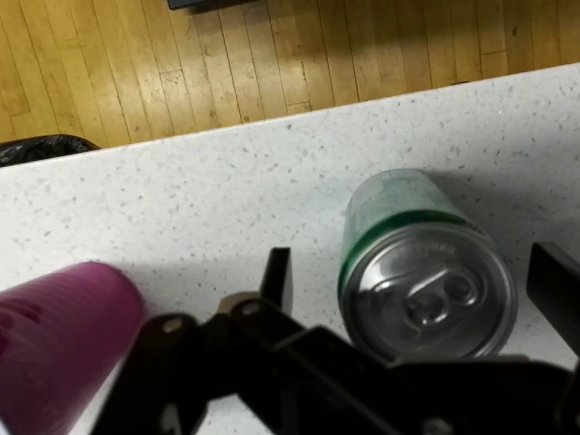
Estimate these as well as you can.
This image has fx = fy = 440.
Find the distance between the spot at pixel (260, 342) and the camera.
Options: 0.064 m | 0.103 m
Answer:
0.103 m
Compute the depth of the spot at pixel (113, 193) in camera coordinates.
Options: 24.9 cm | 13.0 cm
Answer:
24.9 cm
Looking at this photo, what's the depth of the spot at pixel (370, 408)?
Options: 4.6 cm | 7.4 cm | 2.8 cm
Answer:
7.4 cm
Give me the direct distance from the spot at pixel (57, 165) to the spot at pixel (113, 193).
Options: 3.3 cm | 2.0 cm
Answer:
3.3 cm
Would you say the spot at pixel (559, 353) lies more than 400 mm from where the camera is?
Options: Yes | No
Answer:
No
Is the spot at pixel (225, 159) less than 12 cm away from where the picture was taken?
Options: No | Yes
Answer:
No
